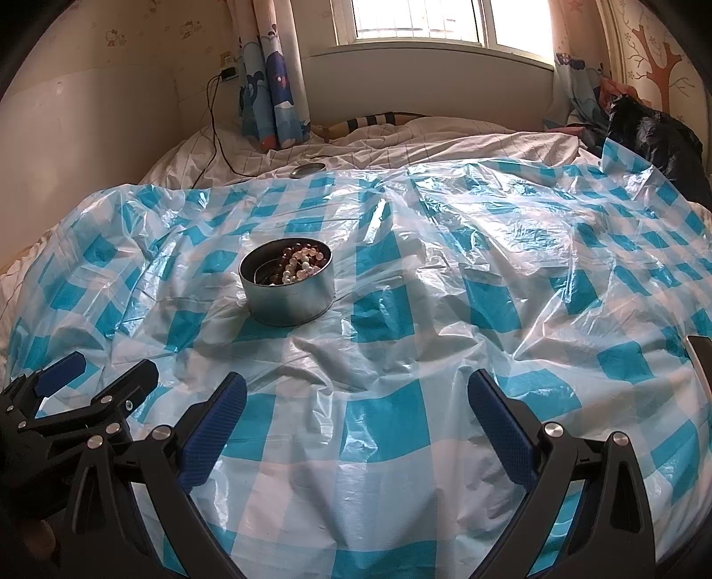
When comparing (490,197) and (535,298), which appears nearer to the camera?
(535,298)

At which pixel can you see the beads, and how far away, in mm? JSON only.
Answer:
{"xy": [300, 263], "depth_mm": 270}

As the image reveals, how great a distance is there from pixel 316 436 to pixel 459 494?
3.87 inches

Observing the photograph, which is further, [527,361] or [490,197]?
[490,197]

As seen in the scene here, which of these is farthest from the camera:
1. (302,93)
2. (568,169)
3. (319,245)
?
(302,93)

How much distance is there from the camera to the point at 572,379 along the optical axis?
14.9cm

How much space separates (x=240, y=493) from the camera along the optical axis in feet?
0.42

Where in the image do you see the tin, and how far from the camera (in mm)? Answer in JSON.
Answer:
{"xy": [288, 291], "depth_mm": 239}

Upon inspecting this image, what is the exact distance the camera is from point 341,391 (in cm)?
19.6

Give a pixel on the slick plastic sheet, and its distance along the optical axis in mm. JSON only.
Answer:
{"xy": [444, 312], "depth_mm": 223}

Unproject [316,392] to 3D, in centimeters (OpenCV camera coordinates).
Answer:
(-3.0, 6.9, 19.4)

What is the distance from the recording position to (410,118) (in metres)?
0.89

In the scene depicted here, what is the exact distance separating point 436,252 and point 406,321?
9.4 centimetres

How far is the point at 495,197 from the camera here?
1.400 ft

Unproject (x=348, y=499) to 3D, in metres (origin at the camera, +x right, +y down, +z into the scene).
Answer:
(-0.005, 0.108, 0.119)

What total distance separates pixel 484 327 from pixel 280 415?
0.590 feet

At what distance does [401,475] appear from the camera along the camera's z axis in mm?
123

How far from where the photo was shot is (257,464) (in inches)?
5.82

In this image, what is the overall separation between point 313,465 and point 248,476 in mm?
44

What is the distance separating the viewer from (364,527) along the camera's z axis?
10.2 centimetres
